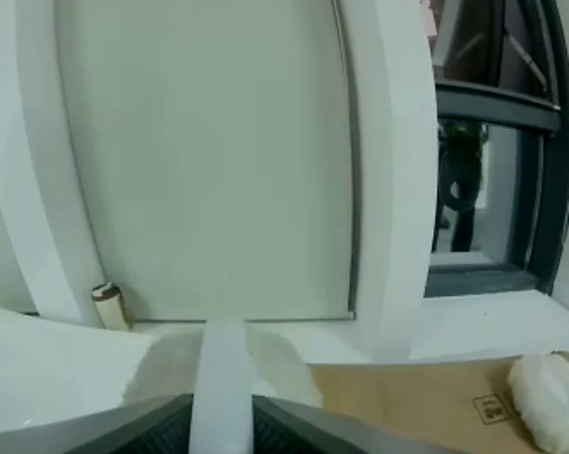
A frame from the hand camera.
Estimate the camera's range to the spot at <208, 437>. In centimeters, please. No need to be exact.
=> 7 centimeters
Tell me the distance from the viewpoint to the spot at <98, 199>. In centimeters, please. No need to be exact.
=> 68 centimeters
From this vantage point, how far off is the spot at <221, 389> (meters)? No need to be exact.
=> 0.09 meters
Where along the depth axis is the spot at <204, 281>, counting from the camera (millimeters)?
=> 741 millimeters
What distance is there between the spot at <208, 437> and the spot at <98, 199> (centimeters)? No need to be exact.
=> 83 centimeters
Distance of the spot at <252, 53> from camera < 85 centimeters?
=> yes
